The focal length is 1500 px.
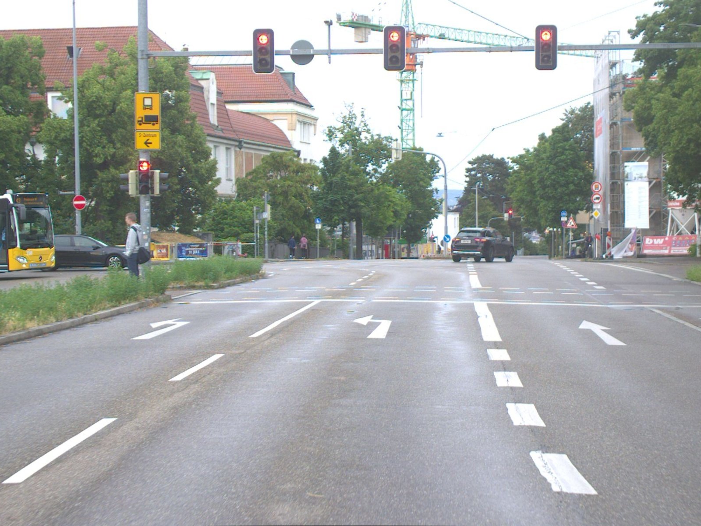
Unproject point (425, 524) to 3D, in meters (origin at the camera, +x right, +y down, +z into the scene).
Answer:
(0.39, 1.35, 7.81)

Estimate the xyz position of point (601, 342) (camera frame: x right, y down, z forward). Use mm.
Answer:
(3394, 1072, 20377)

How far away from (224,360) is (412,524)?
9.12 metres

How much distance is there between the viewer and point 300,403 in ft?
43.1

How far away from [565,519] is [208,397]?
5.86 m

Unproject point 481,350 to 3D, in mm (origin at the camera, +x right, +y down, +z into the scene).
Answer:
(1624, 1074, 18623)

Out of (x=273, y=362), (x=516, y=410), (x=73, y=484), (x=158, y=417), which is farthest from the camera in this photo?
(x=273, y=362)

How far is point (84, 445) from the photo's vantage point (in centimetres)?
1038

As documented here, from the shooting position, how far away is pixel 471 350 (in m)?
18.6

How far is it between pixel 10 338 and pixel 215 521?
1253 cm

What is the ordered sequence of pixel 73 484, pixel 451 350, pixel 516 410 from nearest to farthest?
pixel 73 484 < pixel 516 410 < pixel 451 350

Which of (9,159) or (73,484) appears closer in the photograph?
(73,484)

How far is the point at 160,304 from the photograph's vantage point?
96.5 feet

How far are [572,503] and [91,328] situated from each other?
15.8 metres

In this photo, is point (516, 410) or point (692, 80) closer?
point (516, 410)

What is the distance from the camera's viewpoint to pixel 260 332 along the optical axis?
2138 cm

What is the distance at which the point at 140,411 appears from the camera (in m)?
12.2

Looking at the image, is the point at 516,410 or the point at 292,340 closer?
the point at 516,410

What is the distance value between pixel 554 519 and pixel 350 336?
1280cm

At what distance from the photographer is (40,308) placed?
76.7 ft

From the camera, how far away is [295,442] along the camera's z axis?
1063cm

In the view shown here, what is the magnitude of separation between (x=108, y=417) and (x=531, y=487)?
4.23 meters

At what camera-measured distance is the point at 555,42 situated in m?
34.9
